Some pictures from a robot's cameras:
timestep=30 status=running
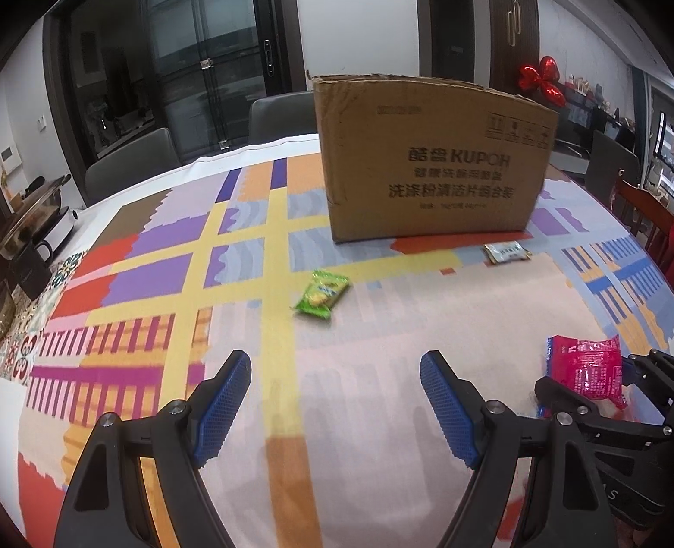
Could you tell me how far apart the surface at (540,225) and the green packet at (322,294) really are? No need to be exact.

300 millimeters

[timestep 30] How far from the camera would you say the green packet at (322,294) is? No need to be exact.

198 millimeters

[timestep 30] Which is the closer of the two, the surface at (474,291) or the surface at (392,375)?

the surface at (392,375)

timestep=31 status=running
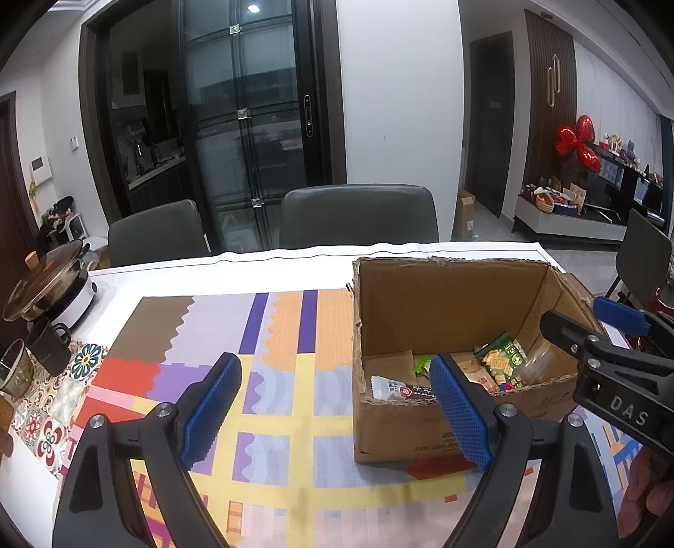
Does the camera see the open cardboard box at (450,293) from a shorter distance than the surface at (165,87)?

yep

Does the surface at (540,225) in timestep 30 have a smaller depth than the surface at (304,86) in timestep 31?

yep

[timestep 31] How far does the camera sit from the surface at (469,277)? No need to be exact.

252 millimeters

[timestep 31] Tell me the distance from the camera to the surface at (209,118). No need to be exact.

1110 millimeters

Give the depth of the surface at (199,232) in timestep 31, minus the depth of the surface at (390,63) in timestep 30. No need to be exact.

-354 millimeters

